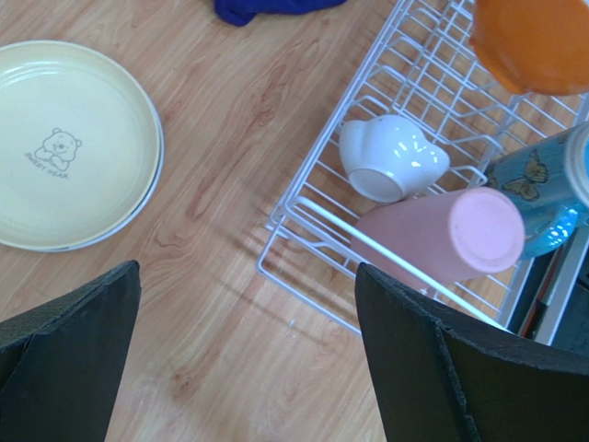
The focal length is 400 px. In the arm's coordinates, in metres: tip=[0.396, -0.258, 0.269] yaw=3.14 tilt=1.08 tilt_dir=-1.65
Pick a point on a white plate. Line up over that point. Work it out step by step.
White plate: pixel (43, 138)
Spot straight below the gripper: (211, 292)
Error right in the image ≈ -0.167 m
Error up in the image ≈ 0.144 m
Image right, in the arm's axes = (cos(yaw), sin(yaw)) = (cos(3.14), sin(3.14)) = (-1.000, 0.002)
Image up, in the arm's axes = (-sin(yaw), cos(yaw)) = (-0.002, -1.000)
Move = error right × image right + error up × image up = -0.167 × (-1.000, 0.002) + 0.144 × (-0.002, -1.000) = (0.167, -0.144) m
New position = tip + move = (0.396, -0.258) + (0.167, -0.144) = (0.563, -0.402) m
Distance to move = √(0.167² + (-0.144)²) = 0.221 m
Lined up to begin with (within 0.02 m)? 0.221 ≥ 0.02, so no
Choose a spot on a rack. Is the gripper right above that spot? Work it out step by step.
Rack: pixel (421, 80)
Spot straight below the gripper: (211, 292)
Error right in the image ≈ 0.246 m
Error up in the image ≈ 0.254 m
Image right, in the arm's axes = (cos(yaw), sin(yaw)) = (cos(3.14), sin(3.14)) = (-1.000, 0.002)
Image up, in the arm's axes = (-sin(yaw), cos(yaw)) = (-0.002, -1.000)
Move = error right × image right + error up × image up = 0.246 × (-1.000, 0.002) + 0.254 × (-0.002, -1.000) = (-0.247, -0.254) m
New position = tip + move = (0.396, -0.258) + (-0.247, -0.254) = (0.149, -0.512) m
Distance to move = √((-0.247)² + (-0.254)²) = 0.354 m
Lined up (within 0.02 m)? 0.354 ≥ 0.02, so no
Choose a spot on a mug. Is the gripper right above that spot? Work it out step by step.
Mug: pixel (566, 179)
Spot straight below the gripper: (211, 292)
Error right in the image ≈ 0.274 m
Error up in the image ≈ 0.088 m
Image right, in the arm's axes = (cos(yaw), sin(yaw)) = (cos(3.14), sin(3.14)) = (-1.000, 0.002)
Image up, in the arm's axes = (-sin(yaw), cos(yaw)) = (-0.002, -1.000)
Move = error right × image right + error up × image up = 0.274 × (-1.000, 0.002) + 0.088 × (-0.002, -1.000) = (-0.274, -0.087) m
New position = tip + move = (0.396, -0.258) + (-0.274, -0.087) = (0.122, -0.345) m
Distance to move = √((-0.274)² + (-0.087)²) = 0.287 m
Lined up (within 0.02 m)? 0.287 ≥ 0.02, so no
